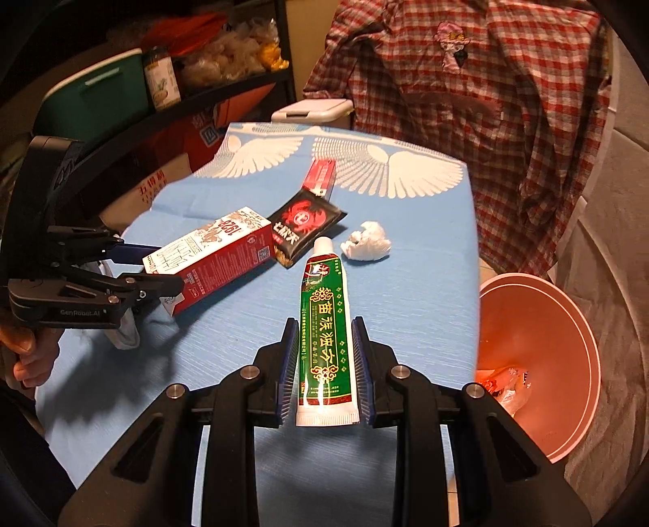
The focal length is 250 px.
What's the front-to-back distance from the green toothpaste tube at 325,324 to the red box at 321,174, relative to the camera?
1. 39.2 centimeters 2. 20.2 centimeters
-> 2
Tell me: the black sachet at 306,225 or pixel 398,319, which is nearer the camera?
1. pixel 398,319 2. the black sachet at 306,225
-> 1
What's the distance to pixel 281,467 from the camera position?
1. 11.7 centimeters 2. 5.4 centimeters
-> 1
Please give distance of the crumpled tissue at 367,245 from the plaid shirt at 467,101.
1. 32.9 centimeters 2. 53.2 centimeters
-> 2
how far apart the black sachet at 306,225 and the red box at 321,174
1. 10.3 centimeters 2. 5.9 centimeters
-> 1
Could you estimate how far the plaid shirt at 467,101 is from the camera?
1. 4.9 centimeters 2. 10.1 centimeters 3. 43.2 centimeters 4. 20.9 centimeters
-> 3
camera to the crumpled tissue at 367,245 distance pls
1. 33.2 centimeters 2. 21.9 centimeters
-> 2
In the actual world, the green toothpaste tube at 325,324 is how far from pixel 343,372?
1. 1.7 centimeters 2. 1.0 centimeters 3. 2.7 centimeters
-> 3
